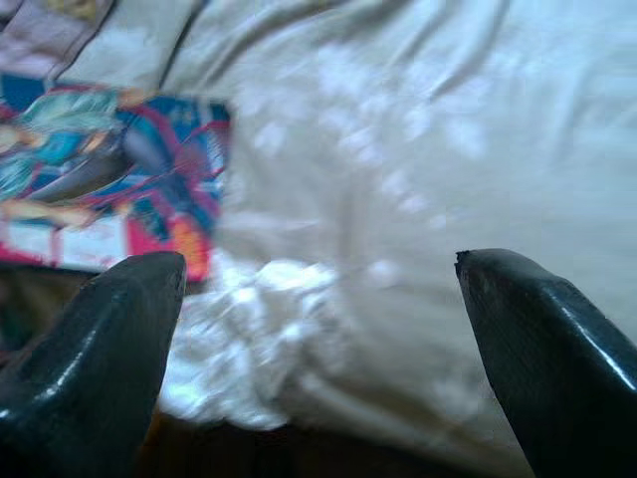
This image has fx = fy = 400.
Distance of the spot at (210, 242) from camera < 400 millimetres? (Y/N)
Y
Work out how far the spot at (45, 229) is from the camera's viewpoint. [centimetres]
~28.2 centimetres
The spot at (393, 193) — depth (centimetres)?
~33.5 centimetres
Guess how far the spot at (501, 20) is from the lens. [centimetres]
~40.5 centimetres
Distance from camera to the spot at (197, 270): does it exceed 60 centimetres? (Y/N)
N
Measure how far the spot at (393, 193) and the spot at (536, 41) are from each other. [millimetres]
~237 millimetres
